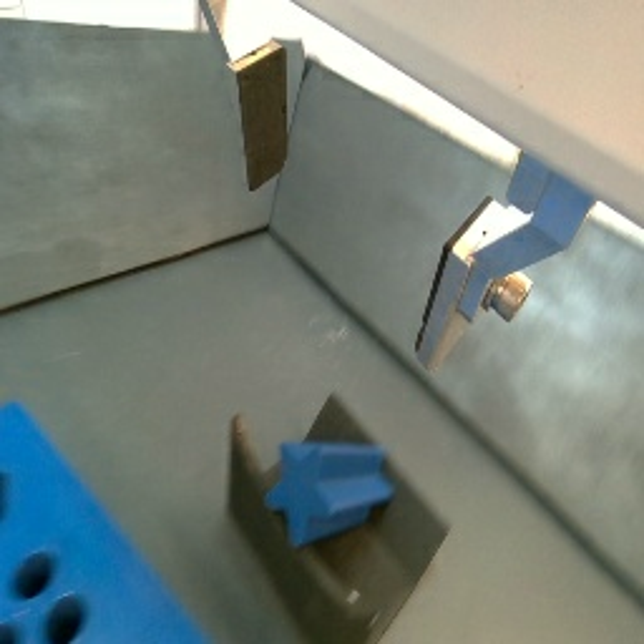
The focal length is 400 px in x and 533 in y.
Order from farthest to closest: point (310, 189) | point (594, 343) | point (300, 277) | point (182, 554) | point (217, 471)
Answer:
point (310, 189), point (300, 277), point (594, 343), point (217, 471), point (182, 554)

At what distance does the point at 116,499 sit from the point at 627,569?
39.7cm

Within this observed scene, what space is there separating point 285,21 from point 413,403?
601mm

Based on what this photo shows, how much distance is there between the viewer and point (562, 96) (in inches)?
2.39

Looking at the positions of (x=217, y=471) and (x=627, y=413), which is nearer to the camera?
(x=217, y=471)

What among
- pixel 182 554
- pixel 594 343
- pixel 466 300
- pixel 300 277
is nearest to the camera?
pixel 466 300

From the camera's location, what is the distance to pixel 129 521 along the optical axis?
0.894 ft

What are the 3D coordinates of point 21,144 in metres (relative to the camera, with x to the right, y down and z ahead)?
(-0.286, -0.132, 0.381)

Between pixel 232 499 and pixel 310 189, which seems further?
pixel 310 189

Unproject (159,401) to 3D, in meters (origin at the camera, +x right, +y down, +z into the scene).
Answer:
(-0.135, 0.050, 0.343)

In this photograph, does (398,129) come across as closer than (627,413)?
No

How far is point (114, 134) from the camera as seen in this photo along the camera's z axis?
1.422 feet

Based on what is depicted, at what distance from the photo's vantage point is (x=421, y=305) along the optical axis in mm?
434

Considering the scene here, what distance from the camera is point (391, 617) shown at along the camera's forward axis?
0.259m

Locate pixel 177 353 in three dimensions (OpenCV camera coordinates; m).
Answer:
(-0.133, 0.021, 0.382)

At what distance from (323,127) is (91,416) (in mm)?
408

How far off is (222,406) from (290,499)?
149mm

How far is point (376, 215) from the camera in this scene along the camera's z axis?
1.596 feet

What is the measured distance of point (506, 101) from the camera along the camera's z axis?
0.215 ft

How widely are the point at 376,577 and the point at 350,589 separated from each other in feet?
0.067

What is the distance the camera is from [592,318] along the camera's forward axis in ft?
1.200

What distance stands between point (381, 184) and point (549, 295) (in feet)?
0.704

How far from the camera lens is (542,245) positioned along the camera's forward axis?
0.087 metres
